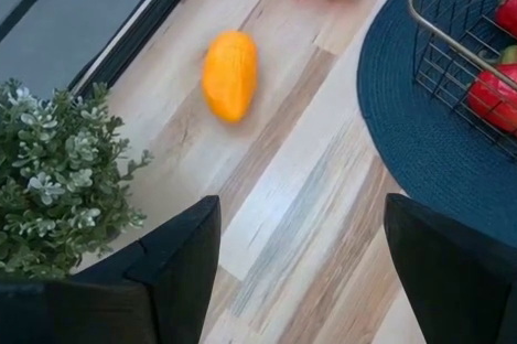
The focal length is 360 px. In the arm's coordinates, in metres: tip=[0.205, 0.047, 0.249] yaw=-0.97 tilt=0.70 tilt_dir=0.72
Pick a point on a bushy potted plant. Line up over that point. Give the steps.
Bushy potted plant: at (21, 205)
Spot straight below the gripper: (307, 256)
Error right in the image ≈ -0.179 m
Error up in the image ≈ 0.023 m
Image right, in the arm's axes = (cos(yaw), sin(yaw)) = (cos(-0.97), sin(-0.97)) = (0.565, -0.825)
Image up, in the arm's axes = (-sin(yaw), cos(yaw)) = (0.825, 0.565)
Move = error right * image right + error up * image up = -0.179 * (0.565, -0.825) + 0.023 * (0.825, 0.565) = (-0.082, 0.161) m
Goal = tip + move = (0.205, 0.047) + (-0.082, 0.161) = (0.123, 0.208) m
Length of the move = sqrt((-0.082)^2 + 0.161^2) = 0.181 m
Lined up already (within 0.02 m)? 0.181 >= 0.02, so no
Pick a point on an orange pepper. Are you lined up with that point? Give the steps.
Orange pepper: at (229, 70)
Spot straight below the gripper: (307, 256)
Error right in the image ≈ -0.075 m
Error up in the image ≈ 0.188 m
Image right, in the arm's axes = (cos(yaw), sin(yaw)) = (cos(-0.97), sin(-0.97)) = (0.565, -0.825)
Image up, in the arm's axes = (-sin(yaw), cos(yaw)) = (0.825, 0.565)
Move = error right * image right + error up * image up = -0.075 * (0.565, -0.825) + 0.188 * (0.825, 0.565) = (0.113, 0.168) m
Goal = tip + move = (0.205, 0.047) + (0.113, 0.168) = (0.318, 0.215) m
Length of the move = sqrt(0.113^2 + 0.168^2) = 0.202 m
Lined up (within 0.02 m)? 0.202 >= 0.02, so no
